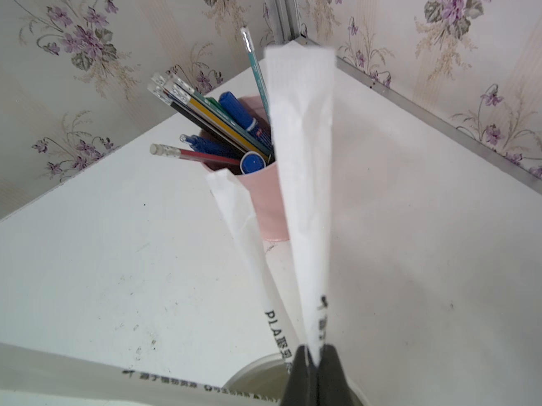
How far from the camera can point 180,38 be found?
497mm

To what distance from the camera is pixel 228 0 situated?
1.630ft

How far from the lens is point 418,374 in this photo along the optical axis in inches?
8.55

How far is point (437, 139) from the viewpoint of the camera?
327 mm

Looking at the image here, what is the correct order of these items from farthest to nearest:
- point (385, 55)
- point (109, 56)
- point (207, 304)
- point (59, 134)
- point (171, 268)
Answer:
point (59, 134) > point (109, 56) > point (385, 55) > point (171, 268) > point (207, 304)

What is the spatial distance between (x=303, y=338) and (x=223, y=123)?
196 millimetres

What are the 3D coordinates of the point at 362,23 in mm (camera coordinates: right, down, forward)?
(139, -253, 403)

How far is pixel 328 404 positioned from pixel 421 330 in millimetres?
212

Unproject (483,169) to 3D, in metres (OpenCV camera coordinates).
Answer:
(0.246, -0.036, 0.290)

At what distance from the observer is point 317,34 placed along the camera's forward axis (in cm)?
50.8

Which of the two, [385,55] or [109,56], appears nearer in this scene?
[385,55]

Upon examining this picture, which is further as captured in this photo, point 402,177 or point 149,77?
point 149,77

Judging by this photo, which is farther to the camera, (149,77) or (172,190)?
(149,77)

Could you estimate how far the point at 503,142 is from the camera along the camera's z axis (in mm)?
303

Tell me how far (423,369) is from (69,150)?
58.9cm

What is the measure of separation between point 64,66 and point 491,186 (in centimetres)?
59.0

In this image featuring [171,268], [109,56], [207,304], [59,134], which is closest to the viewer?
[207,304]

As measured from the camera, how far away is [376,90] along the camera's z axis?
16.63 inches

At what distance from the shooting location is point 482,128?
0.32 metres

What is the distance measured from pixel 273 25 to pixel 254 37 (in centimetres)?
4.4

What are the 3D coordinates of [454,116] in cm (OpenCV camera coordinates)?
(24.8, -10.9, 34.5)

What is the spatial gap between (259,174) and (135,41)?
1.264 feet

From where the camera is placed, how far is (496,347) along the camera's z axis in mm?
210
